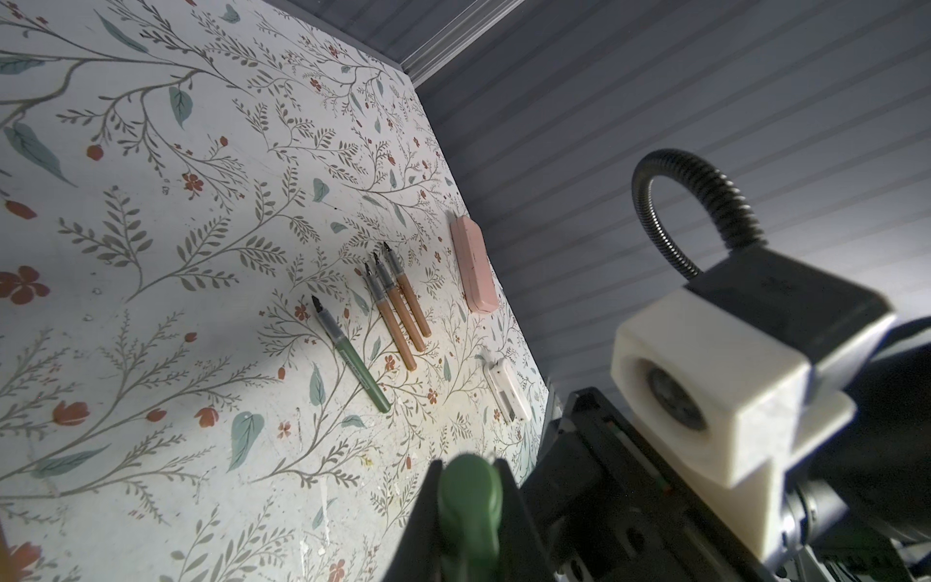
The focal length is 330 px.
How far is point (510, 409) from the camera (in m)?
0.529
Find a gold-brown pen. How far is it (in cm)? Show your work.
Location: (395, 263)
Opposite edges: (385, 242), (428, 337)
Apparent span = sqrt((428 - 385)^2 + (337 - 242)^2) = 104 px
Physical span: about 12.0 cm
Distance from the camera = focal length * physical span / apparent span = 330 * 12.0 / 104 = 38.1 cm
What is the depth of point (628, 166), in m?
0.622
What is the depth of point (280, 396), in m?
0.235
